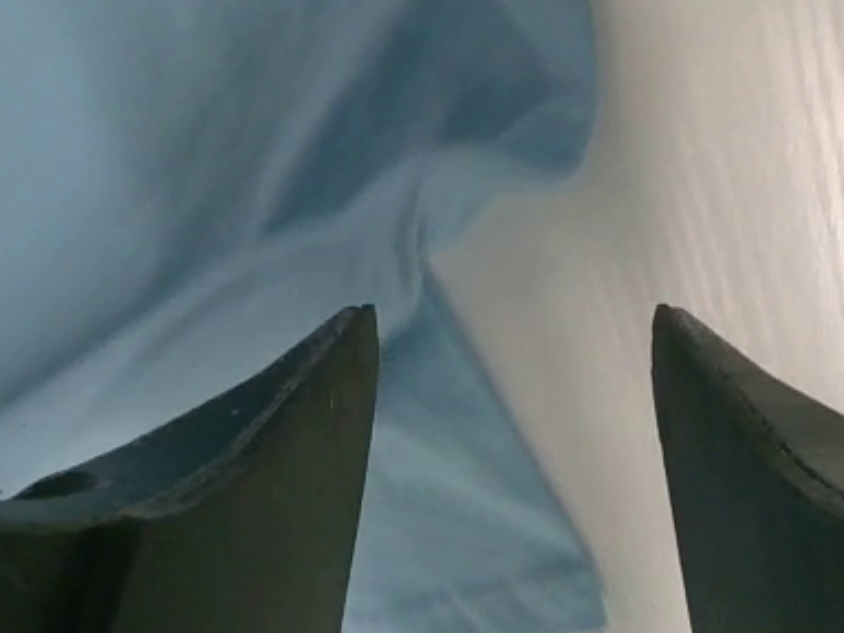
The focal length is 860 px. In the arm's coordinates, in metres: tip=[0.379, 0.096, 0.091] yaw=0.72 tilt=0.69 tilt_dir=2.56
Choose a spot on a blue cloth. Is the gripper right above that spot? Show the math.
Blue cloth: at (137, 25)
Where the gripper would land: (576, 225)
Error right in the image ≈ -0.099 m
Error up in the image ≈ 0.052 m
Image right, in the arm's axes = (cos(yaw), sin(yaw)) = (cos(0.72), sin(0.72)) = (0.752, 0.659)
Image up, in the arm's axes = (-sin(yaw), cos(yaw)) = (-0.659, 0.752)
Move = error right × image right + error up × image up = -0.099 × (0.752, 0.659) + 0.052 × (-0.659, 0.752) = (-0.109, -0.026) m
Goal = tip + move = (0.379, 0.096) + (-0.109, -0.026) = (0.270, 0.070) m
Length of the move = √((-0.109)² + (-0.026)²) = 0.112 m
Lined up (within 0.02 m)? 0.112 ≥ 0.02, so no
